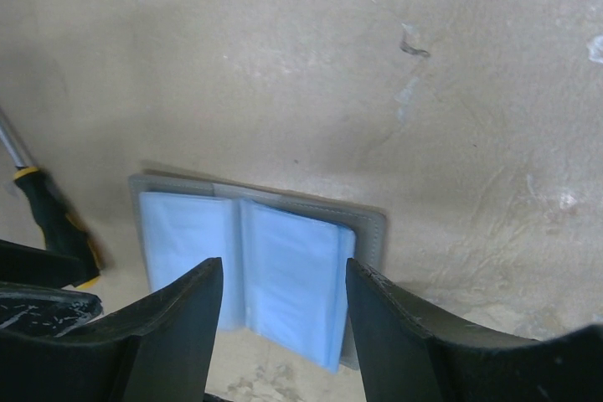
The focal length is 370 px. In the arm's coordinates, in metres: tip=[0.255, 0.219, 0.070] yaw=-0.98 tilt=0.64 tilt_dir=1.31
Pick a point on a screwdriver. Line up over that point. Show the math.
Screwdriver: pixel (67, 238)
Where the gripper would land: (322, 230)
Gap right in the picture ≈ -0.204 m
Gap up in the picture ≈ -0.044 m
Picture right, in the arm's axes = (cos(yaw), sin(yaw)) = (cos(-0.98), sin(-0.98)) = (0.557, -0.830)
Picture up, in the arm's axes = (-sin(yaw), cos(yaw)) = (0.830, 0.557)
Move = gap right × picture right + gap up × picture up = -0.204 × (0.557, -0.830) + (-0.044) × (0.830, 0.557) = (-0.150, 0.145) m
Goal = tip + move = (0.255, 0.219) + (-0.150, 0.145) = (0.105, 0.364) m
Length of the move = √((-0.150)² + 0.145²) = 0.209 m
Lined up already (within 0.02 m)? 0.209 ≥ 0.02, so no
